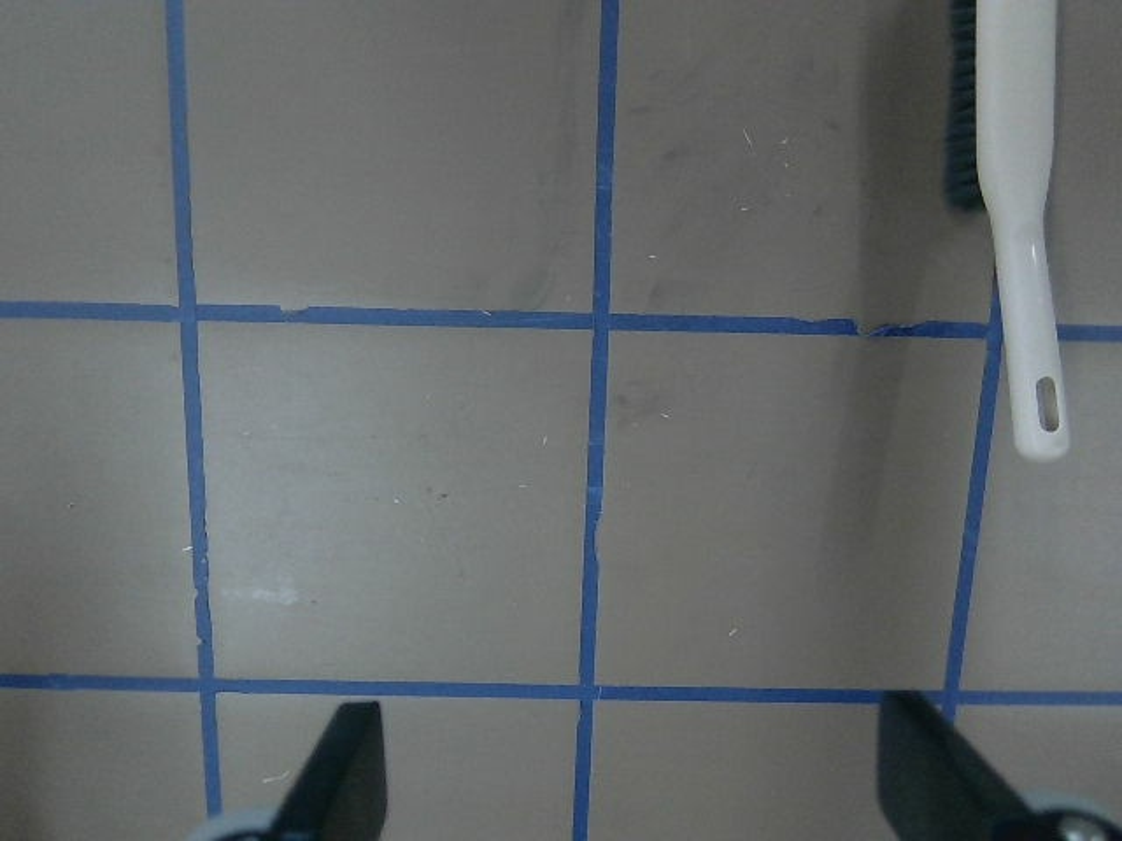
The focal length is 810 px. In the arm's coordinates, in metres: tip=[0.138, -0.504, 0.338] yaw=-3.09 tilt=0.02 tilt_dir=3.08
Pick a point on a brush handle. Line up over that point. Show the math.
Brush handle: pixel (1014, 27)
Going straight down, the gripper lands at: (579, 459)
Gap right in the picture ≈ 0.223 m
Gap up in the picture ≈ 0.225 m
Picture right, in the arm's axes = (cos(yaw), sin(yaw)) = (cos(-3.09), sin(-3.09)) = (-0.999, -0.052)
Picture up, in the arm's axes = (-sin(yaw), cos(yaw)) = (0.052, -0.999)
Move = gap right * picture right + gap up * picture up = 0.223 * (-0.999, -0.052) + 0.225 * (0.052, -0.999) = (-0.211, -0.236) m
Goal = tip + move = (0.138, -0.504) + (-0.211, -0.236) = (-0.073, -0.740) m
Length of the move = sqrt((-0.211)^2 + (-0.236)^2) = 0.317 m
Already lined up (within 0.02 m)? 0.317 >= 0.02, so no
